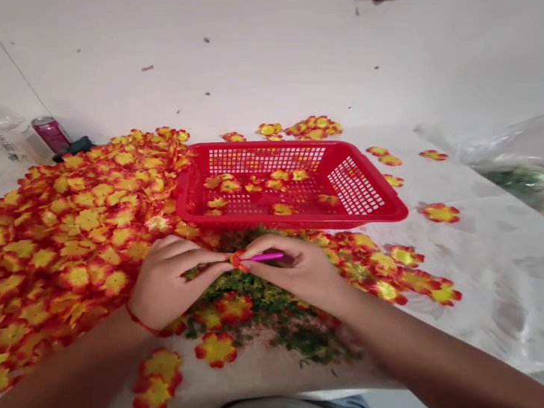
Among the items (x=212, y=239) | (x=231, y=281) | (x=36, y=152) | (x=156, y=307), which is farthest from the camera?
(x=36, y=152)

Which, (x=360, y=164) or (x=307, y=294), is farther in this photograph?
(x=360, y=164)

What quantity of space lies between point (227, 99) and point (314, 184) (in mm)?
360

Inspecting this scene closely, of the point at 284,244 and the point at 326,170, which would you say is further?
the point at 326,170

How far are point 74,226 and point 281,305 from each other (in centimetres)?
35.8

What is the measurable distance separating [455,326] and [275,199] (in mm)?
347

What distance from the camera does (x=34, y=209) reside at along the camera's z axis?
313 millimetres

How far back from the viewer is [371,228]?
0.516 m

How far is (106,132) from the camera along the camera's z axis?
552mm

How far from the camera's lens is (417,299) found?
43.2 centimetres

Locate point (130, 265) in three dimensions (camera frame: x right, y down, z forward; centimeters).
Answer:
(-20.2, 12.1, 30.4)

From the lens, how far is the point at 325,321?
0.369m

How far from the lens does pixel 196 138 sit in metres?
0.654

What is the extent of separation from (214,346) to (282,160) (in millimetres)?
519

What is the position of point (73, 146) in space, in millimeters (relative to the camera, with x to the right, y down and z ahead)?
(-506, -202, 494)

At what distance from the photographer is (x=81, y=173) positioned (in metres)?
0.362

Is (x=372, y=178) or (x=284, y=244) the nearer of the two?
(x=284, y=244)

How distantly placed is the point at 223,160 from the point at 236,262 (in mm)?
394

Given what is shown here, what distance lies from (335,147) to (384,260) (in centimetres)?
29.2

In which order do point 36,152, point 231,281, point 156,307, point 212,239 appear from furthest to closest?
point 36,152
point 212,239
point 231,281
point 156,307

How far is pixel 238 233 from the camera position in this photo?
0.405 meters

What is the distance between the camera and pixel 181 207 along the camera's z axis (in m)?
0.346

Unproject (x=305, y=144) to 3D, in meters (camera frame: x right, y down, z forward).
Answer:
(0.065, -0.167, 0.540)
